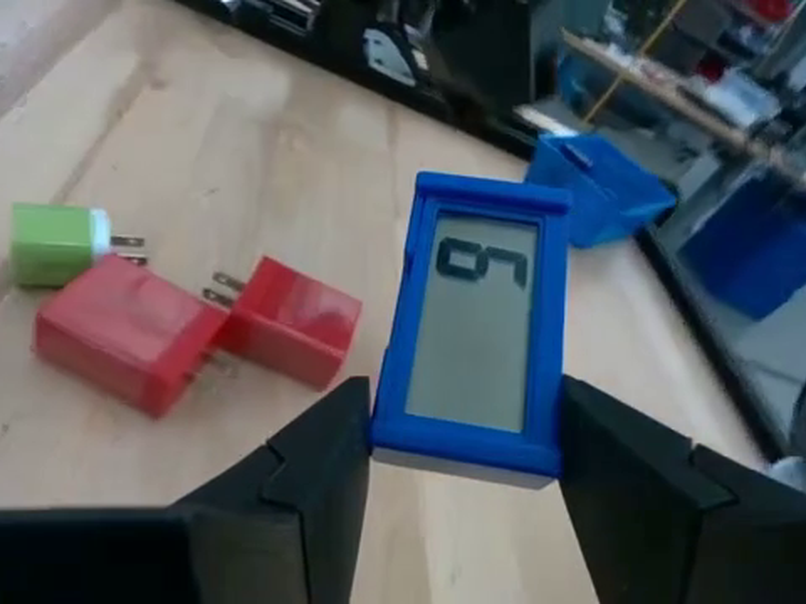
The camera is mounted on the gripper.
Input: Width of the red plug-in charger at pixel column 125, row 329 greater than 30 mm? Yes or no?
Output: yes
